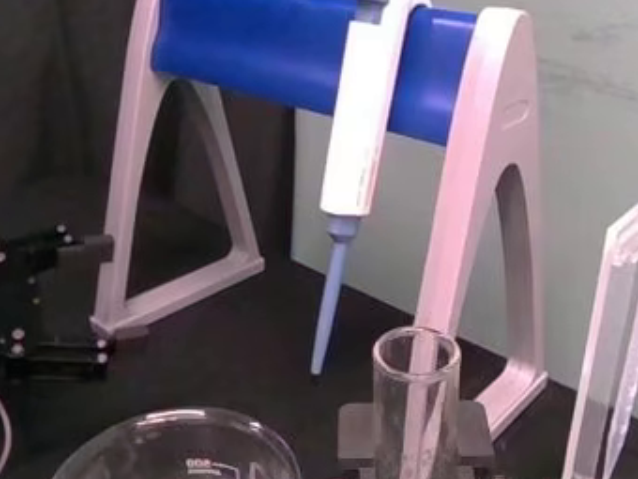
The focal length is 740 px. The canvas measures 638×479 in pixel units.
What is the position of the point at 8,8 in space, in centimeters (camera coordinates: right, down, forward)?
(-33.7, -25.1, 80.1)

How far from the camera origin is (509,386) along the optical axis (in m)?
0.526

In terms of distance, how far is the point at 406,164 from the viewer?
0.996m

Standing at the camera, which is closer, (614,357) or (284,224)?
(614,357)

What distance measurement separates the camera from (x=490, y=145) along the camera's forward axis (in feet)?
1.213

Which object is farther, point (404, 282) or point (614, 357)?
point (404, 282)

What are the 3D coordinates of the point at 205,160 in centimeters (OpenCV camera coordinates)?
(-15.9, -11.2, 104.4)

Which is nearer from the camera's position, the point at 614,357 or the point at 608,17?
the point at 614,357

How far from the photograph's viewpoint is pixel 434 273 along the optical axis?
1.274ft

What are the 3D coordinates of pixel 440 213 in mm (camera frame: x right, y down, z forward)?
(63, -14, 381)

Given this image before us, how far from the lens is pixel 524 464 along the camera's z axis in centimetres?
47.8

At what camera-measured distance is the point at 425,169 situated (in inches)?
38.41

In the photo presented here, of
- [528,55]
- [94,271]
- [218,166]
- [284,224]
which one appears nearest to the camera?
[528,55]

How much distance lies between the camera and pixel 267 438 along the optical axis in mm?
318

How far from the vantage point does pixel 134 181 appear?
1.869 feet

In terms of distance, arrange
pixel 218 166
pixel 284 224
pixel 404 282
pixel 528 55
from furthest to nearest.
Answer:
pixel 284 224, pixel 404 282, pixel 218 166, pixel 528 55

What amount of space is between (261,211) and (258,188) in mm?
44

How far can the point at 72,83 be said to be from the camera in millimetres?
883

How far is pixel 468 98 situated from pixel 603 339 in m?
0.136

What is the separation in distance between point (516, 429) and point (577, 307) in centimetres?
42.4

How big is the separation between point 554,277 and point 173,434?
0.666m

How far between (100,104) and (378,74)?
621 mm

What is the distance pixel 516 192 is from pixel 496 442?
179 mm
